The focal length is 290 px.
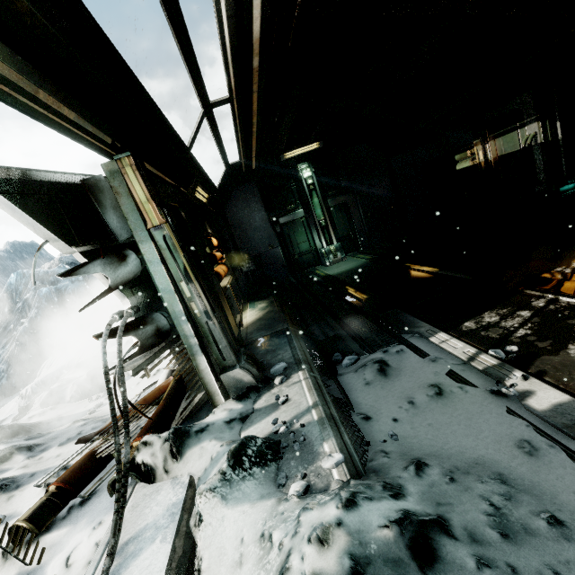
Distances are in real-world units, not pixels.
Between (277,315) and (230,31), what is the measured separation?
4292 millimetres

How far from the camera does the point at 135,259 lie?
298 centimetres

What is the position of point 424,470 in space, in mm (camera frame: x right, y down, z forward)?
(908, 1211, 1904)

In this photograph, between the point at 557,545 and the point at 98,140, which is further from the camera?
the point at 98,140

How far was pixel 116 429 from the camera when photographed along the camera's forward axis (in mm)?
2316

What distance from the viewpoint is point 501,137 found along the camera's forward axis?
7801mm

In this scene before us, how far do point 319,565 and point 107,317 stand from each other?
15204mm

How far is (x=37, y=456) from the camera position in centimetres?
377

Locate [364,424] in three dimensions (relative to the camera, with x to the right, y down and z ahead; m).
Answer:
(0.71, 1.26, 2.64)

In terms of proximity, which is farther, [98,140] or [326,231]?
[326,231]

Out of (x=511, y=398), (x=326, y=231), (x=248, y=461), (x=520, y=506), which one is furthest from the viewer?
(x=326, y=231)

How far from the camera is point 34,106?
5.23 ft

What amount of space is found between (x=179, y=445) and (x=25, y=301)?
690 inches

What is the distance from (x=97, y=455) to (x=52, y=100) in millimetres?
3241

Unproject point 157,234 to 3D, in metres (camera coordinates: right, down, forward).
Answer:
(-1.19, -0.49, 2.64)

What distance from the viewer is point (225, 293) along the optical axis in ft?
19.8

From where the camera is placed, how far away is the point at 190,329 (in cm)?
296

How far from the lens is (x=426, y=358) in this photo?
136 inches

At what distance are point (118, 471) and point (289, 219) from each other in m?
10.4

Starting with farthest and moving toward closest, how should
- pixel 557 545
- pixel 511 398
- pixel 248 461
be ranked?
pixel 511 398 → pixel 248 461 → pixel 557 545

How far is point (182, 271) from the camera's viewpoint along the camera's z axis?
9.15 ft

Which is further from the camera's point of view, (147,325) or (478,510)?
(147,325)

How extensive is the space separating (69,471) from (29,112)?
326 cm
